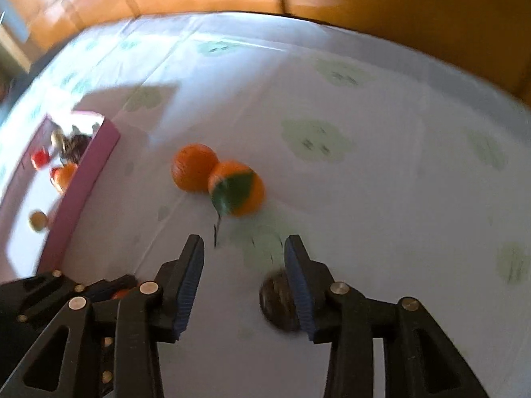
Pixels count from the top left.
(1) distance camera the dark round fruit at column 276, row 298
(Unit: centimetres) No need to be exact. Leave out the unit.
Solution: 14
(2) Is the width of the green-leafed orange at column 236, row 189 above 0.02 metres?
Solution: Yes.
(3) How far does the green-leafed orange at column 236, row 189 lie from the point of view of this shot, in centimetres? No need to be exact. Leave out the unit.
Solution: 16
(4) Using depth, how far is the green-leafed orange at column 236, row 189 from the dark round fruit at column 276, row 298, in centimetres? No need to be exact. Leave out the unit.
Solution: 7
